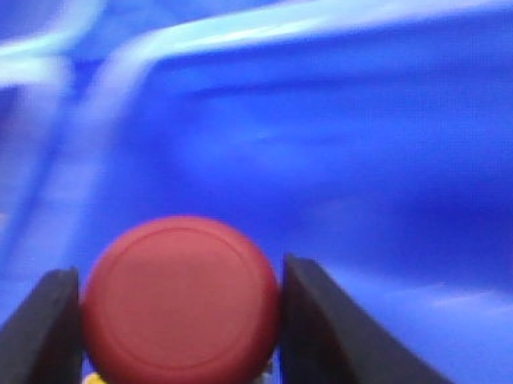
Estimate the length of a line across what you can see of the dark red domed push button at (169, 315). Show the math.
Real span ≈ 3.3 cm
Edge pixels: (82, 315), (279, 315)
Span in pixels = 279 - 82 = 197 px
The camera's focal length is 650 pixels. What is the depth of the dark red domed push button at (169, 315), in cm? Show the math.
Distance = focal length · real span / span in pixels = 650 · 3.3 / 197 = 10.9 cm
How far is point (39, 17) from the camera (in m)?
0.664
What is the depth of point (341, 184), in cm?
32.4
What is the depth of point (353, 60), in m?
0.205
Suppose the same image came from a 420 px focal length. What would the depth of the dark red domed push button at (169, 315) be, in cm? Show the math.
Distance = focal length · real span / span in pixels = 420 · 3.3 / 197 = 7.0 cm
